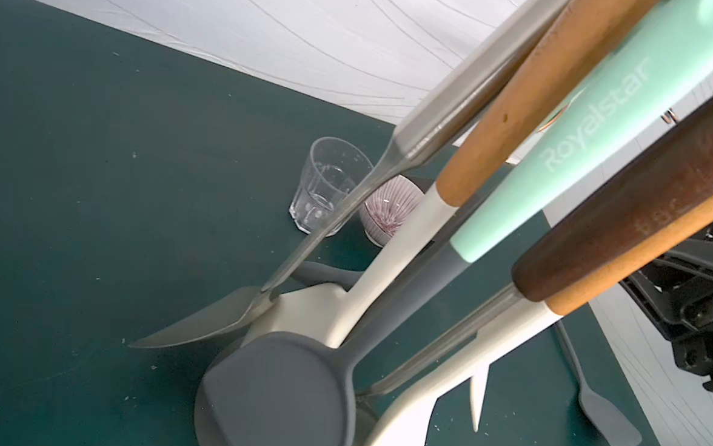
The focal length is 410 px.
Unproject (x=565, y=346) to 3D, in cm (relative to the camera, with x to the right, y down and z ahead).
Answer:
(35.0, 19.2, 62.0)

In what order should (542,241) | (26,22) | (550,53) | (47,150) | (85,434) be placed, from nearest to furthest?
(550,53) → (542,241) → (85,434) → (47,150) → (26,22)

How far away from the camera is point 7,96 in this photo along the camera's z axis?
1.428ft

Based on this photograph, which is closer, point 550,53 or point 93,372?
point 550,53

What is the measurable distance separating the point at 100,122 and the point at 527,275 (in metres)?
0.467

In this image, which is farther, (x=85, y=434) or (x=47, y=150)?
(x=47, y=150)

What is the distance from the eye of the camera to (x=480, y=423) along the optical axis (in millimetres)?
459

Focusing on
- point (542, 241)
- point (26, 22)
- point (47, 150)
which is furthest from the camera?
point (26, 22)

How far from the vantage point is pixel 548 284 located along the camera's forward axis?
0.428ft

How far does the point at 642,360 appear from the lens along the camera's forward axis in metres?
0.691

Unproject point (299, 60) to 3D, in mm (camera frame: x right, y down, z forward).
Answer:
(-77, -222, 648)

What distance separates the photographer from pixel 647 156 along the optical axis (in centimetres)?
10.7

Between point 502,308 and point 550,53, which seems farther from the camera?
point 502,308

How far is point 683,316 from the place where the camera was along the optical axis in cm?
16.5

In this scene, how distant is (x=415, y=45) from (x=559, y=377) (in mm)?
538

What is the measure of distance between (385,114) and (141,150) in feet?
1.362

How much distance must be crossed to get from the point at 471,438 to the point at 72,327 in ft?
1.299

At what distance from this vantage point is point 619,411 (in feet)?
1.830

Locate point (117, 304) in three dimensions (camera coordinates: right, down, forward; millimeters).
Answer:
(-194, 66, 368)

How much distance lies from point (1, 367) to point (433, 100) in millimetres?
339

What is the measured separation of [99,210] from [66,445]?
19.1 cm

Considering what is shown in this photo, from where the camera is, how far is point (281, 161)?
21.91 inches

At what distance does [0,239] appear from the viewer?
35.9 cm
